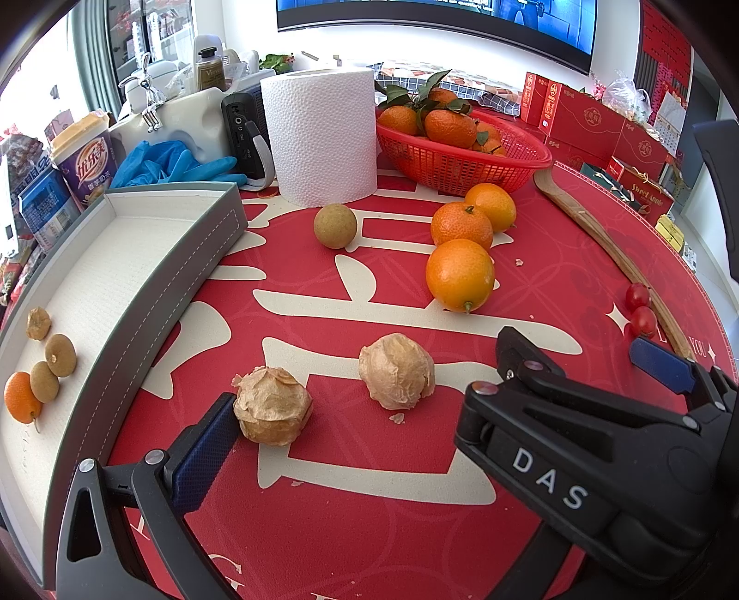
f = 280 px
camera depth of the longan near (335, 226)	15.3 cm.
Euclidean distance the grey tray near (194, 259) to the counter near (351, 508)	14.4 cm.
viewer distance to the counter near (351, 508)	8.9 cm.
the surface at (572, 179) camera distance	27.2 cm.
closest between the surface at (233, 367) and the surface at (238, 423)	The surface at (238, 423).
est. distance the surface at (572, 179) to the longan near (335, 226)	34.6 cm.
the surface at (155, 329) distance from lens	11.8 cm.
